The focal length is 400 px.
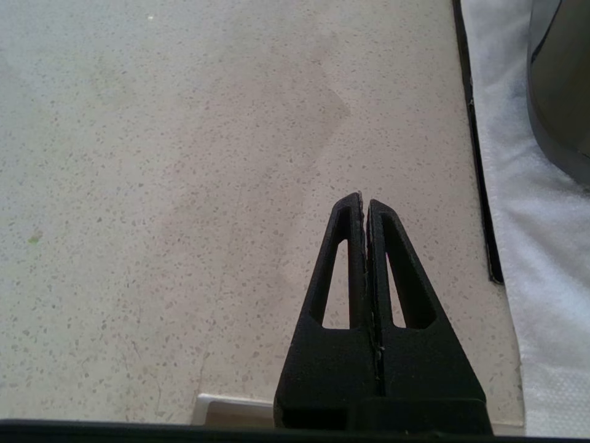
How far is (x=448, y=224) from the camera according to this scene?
33.6 centimetres

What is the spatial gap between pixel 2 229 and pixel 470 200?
1.299 feet

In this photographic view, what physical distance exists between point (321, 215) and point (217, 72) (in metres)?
0.21

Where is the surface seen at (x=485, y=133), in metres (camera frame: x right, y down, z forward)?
(0.183, -0.084, 0.374)

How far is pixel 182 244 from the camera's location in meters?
0.33

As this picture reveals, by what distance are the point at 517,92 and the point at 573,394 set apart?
28.3 cm

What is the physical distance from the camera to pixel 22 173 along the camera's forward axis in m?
0.37

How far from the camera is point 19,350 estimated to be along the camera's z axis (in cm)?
29.2

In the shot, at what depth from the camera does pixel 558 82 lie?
28.4 centimetres

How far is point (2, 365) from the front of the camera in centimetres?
28.8

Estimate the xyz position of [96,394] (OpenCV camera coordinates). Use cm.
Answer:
(-13.2, 11.6, 27.5)

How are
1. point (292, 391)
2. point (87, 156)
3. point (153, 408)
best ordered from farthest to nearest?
point (87, 156), point (153, 408), point (292, 391)

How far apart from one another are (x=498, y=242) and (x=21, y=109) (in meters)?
0.47

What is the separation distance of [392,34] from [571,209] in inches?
11.30

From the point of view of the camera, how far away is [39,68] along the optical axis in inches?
17.61

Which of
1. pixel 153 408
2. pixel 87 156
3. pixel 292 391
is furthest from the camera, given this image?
pixel 87 156

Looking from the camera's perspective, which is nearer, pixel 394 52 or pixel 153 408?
pixel 153 408

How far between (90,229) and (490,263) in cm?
32.8

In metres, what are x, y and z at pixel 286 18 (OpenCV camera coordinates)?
(-0.010, -0.248, 0.496)

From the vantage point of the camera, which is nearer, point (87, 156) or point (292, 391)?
point (292, 391)

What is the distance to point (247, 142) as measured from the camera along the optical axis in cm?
38.7

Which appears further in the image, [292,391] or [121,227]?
[121,227]

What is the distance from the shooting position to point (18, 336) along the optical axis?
0.975 ft
